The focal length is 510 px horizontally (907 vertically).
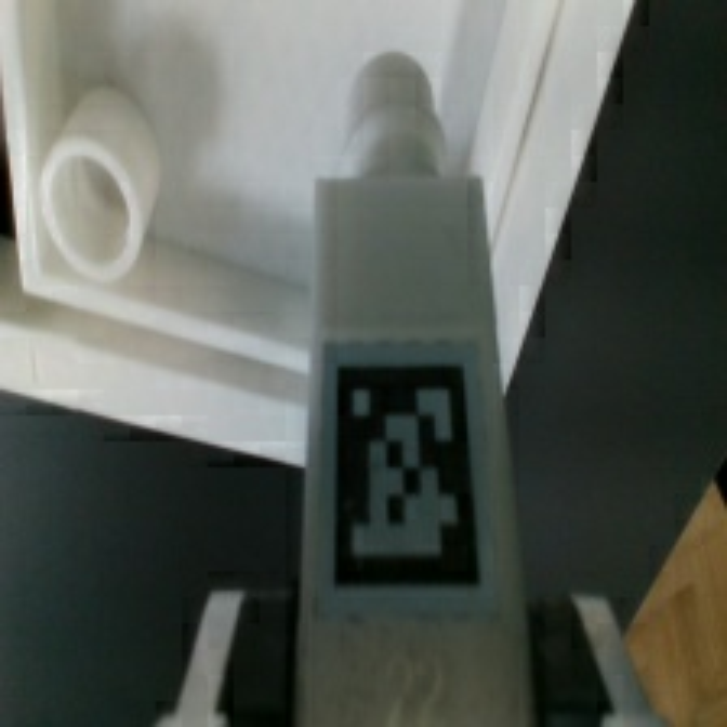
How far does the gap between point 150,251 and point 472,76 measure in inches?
5.16

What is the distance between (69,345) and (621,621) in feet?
1.049

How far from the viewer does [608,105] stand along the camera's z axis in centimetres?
20.2

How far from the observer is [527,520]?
0.945 feet

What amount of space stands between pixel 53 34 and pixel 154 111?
34mm

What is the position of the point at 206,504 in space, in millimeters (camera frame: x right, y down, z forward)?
(-86, 44, 272)

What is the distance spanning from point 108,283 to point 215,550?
12.2 cm

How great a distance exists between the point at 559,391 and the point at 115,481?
0.740ft

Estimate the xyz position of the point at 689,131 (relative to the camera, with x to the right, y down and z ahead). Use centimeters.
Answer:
(12.9, -5.1, 20.7)

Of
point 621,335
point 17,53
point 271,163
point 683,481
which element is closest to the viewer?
point 17,53

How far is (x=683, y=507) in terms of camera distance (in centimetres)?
29.0

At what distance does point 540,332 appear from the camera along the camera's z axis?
0.790 feet

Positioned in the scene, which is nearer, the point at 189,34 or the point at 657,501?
the point at 189,34

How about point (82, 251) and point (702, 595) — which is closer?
point (82, 251)

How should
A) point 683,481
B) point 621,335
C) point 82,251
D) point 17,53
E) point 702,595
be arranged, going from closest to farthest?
1. point 17,53
2. point 82,251
3. point 621,335
4. point 683,481
5. point 702,595

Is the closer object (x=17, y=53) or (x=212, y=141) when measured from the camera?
(x=17, y=53)

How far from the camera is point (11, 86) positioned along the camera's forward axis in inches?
6.19

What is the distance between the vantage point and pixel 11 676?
12.60 inches

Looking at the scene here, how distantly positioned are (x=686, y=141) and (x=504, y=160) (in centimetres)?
8.8

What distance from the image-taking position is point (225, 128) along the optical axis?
0.197 metres

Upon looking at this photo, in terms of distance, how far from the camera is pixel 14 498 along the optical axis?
0.861ft

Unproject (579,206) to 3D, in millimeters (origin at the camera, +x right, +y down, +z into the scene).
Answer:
(89, -36, 218)

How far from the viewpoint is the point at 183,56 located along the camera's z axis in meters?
0.187
